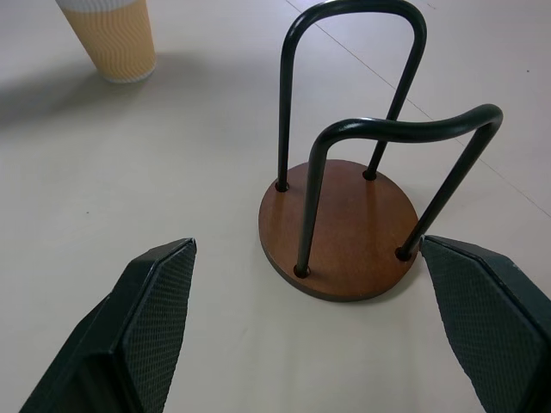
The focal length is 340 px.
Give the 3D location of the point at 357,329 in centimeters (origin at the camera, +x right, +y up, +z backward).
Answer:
(4.6, -6.5, -18.0)

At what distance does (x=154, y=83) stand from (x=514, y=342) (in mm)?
331

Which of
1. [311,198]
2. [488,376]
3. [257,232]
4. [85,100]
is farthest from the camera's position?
[85,100]

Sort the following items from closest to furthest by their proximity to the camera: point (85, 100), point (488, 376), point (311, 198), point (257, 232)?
1. point (488, 376)
2. point (311, 198)
3. point (257, 232)
4. point (85, 100)

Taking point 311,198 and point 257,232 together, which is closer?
point 311,198

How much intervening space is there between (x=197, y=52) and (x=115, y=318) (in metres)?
0.338

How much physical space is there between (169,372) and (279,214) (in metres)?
0.147

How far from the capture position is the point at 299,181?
233 millimetres

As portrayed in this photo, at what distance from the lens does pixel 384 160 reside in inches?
9.91

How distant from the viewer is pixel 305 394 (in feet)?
0.529

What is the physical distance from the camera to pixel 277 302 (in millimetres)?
191

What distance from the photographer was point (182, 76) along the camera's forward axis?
324 mm

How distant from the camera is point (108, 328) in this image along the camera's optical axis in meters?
0.060

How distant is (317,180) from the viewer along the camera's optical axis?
5.02 inches

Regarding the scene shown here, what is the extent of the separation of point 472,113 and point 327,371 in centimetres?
13.2

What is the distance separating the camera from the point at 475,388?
2.94 inches

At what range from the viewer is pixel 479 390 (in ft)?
0.241

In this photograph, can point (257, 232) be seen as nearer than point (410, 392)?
No

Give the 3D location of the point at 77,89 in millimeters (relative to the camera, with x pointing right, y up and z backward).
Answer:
(-183, 111, -317)

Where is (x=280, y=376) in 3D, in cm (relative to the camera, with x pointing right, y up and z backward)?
(0.4, -8.3, -16.6)

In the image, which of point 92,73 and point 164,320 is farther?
point 92,73

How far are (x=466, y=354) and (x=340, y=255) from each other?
12.3 cm

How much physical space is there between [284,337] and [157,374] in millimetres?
115
